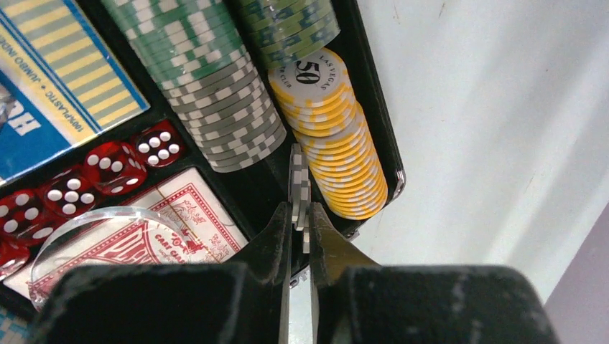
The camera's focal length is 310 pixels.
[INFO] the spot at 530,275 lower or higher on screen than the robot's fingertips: lower
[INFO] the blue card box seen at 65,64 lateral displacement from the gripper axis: left by 8 centimeters
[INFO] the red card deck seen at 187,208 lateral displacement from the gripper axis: left by 6 centimeters
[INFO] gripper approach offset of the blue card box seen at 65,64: 2 centimeters
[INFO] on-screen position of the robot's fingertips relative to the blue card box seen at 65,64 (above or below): below
